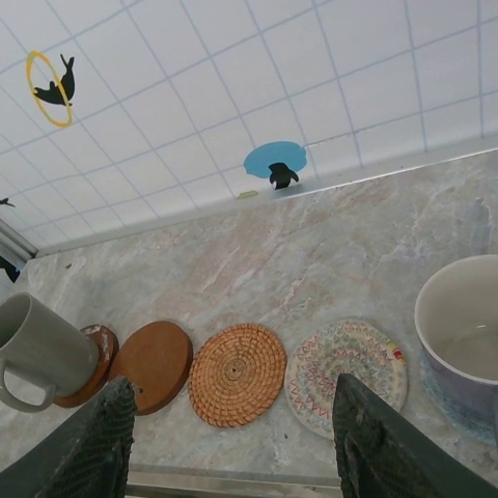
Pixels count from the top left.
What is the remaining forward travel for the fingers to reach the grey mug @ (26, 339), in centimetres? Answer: 26 cm
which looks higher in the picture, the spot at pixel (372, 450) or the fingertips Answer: The fingertips
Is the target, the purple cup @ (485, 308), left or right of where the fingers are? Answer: Right
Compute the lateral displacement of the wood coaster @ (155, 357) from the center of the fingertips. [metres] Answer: Left: 0.08 m
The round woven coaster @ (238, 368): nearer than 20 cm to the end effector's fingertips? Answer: No
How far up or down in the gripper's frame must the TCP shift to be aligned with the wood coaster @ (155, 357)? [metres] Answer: Down: 0.24 m
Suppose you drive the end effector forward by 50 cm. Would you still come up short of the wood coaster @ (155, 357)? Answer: No
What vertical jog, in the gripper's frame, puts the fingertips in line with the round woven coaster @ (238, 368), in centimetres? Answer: Down: 21 cm
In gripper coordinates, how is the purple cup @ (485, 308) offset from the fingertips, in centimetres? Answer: Right: 19 cm, then down: 9 cm, then forward: 18 cm
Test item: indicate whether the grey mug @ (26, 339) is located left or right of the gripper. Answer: Left
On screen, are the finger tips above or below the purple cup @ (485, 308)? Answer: Below
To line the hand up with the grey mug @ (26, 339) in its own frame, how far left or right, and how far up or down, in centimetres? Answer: Left: 21 cm, then down: 20 cm
